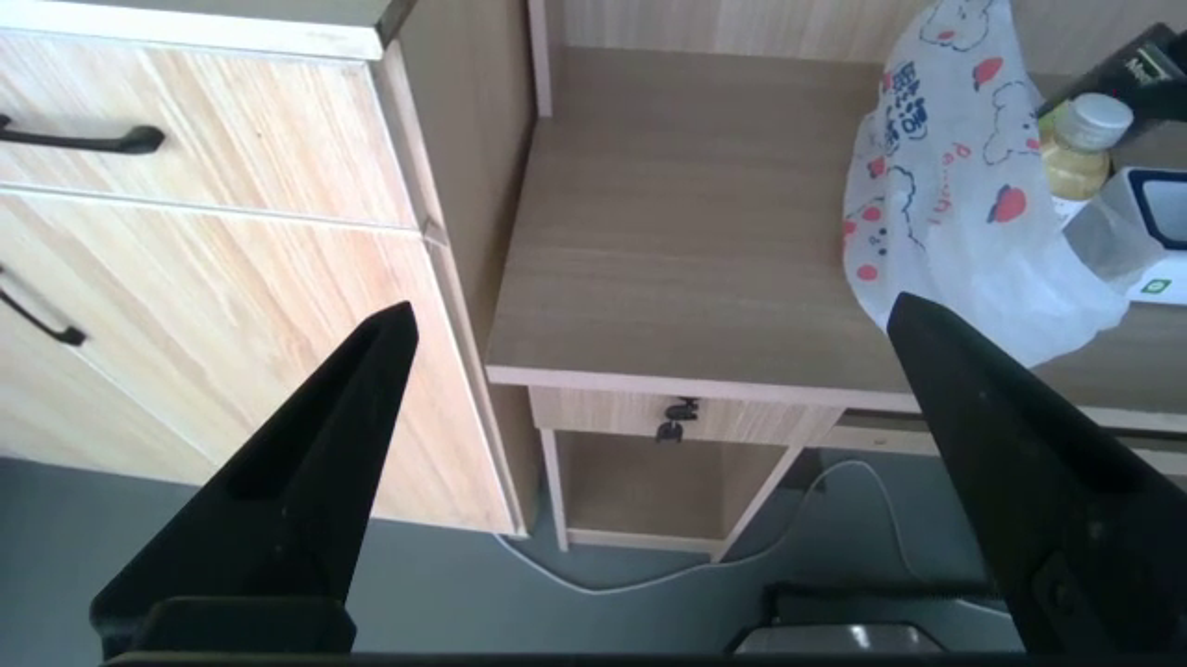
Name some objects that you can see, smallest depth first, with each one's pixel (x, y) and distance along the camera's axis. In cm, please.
- bottle with white cap: [1076, 160]; 43.5 cm
- wooden cabinet: [216, 201]; 43.8 cm
- white plastic bag: [948, 199]; 48.0 cm
- wooden cabinet: [679, 317]; 53.2 cm

